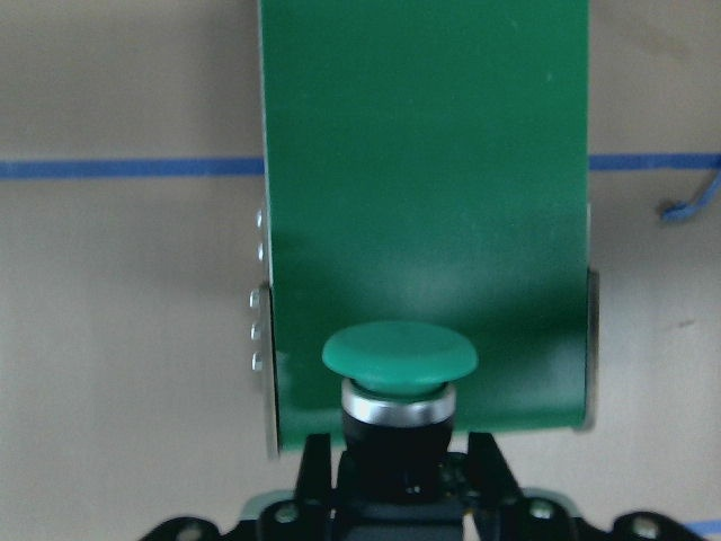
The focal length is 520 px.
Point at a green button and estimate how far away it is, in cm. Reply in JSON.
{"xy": [391, 357], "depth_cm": 12.8}
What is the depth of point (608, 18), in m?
0.313
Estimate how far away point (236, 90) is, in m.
0.295
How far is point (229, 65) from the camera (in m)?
0.293
